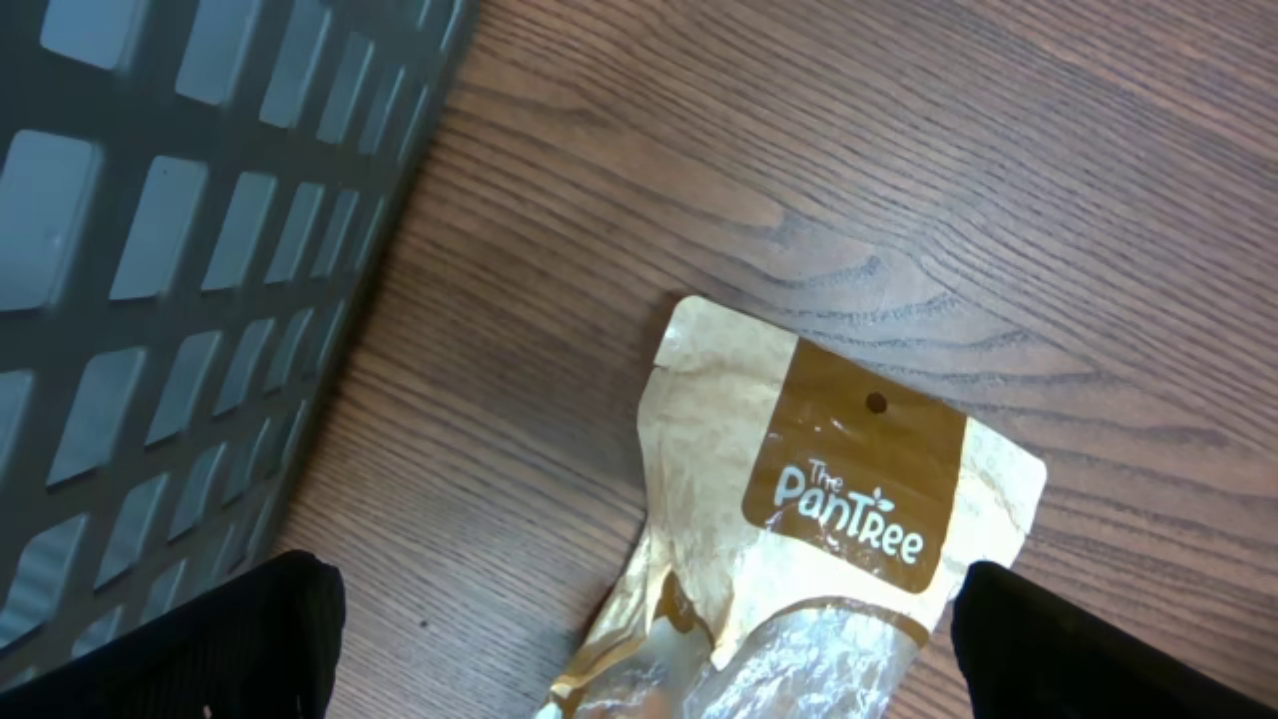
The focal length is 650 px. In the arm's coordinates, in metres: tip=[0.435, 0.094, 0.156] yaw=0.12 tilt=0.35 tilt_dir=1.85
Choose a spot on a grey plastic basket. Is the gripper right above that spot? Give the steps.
Grey plastic basket: at (220, 120)
Going straight down, the gripper lands at: (659, 418)
Gap right in the picture ≈ -0.074 m
Gap up in the picture ≈ 0.073 m
Picture right, in the arm's axes = (cos(yaw), sin(yaw)) = (cos(0.12), sin(0.12)) = (0.993, 0.120)
Picture up, in the arm's axes = (-sin(yaw), cos(yaw)) = (-0.120, 0.993)
Move = gap right * picture right + gap up * picture up = -0.074 * (0.993, 0.120) + 0.073 * (-0.120, 0.993) = (-0.082, 0.064) m
New position = tip + move = (0.435, 0.094) + (-0.082, 0.064) = (0.353, 0.158) m
Distance to move = sqrt((-0.082)^2 + 0.064^2) = 0.104 m
Lined up (within 0.02 m)? 0.104 >= 0.02, so no
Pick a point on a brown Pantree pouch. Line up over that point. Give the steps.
Brown Pantree pouch: at (835, 490)
Going straight down, the gripper lands at: (659, 418)
Gap right in the picture ≈ 0.058 m
Gap up in the picture ≈ -0.020 m
Picture right, in the arm's axes = (cos(yaw), sin(yaw)) = (cos(0.12), sin(0.12)) = (0.993, 0.120)
Picture up, in the arm's axes = (-sin(yaw), cos(yaw)) = (-0.120, 0.993)
Move = gap right * picture right + gap up * picture up = 0.058 * (0.993, 0.120) + (-0.020) * (-0.120, 0.993) = (0.060, -0.013) m
New position = tip + move = (0.435, 0.094) + (0.060, -0.013) = (0.495, 0.081) m
Distance to move = sqrt(0.060^2 + (-0.013)^2) = 0.061 m
Already lined up (within 0.02 m)? 0.061 >= 0.02, so no
